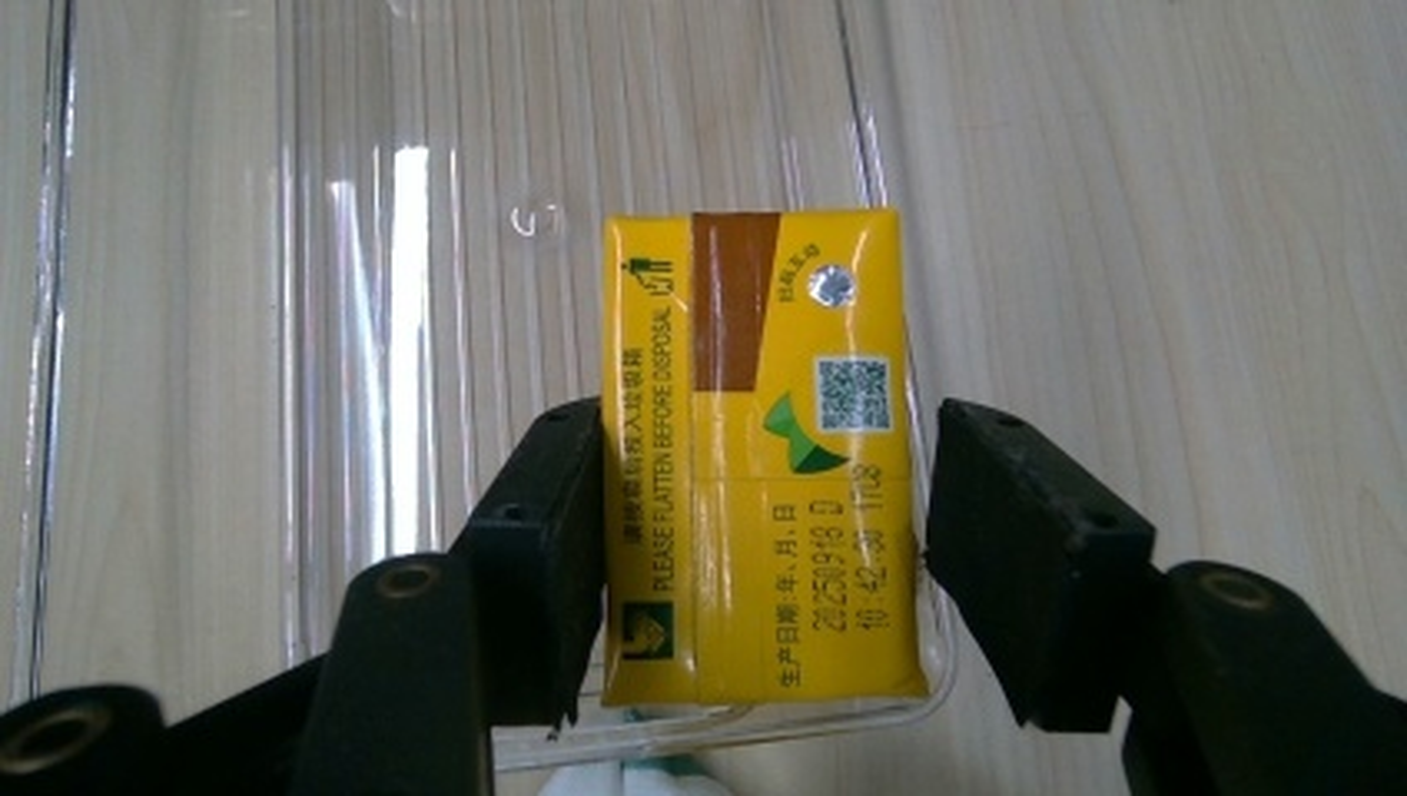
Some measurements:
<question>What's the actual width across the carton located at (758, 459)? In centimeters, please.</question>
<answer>3.2 centimeters</answer>
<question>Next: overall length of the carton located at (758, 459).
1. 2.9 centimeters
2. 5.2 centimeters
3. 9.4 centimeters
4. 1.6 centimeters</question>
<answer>2</answer>
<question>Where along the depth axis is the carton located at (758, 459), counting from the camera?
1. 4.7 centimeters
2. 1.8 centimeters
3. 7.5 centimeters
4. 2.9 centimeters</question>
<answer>3</answer>
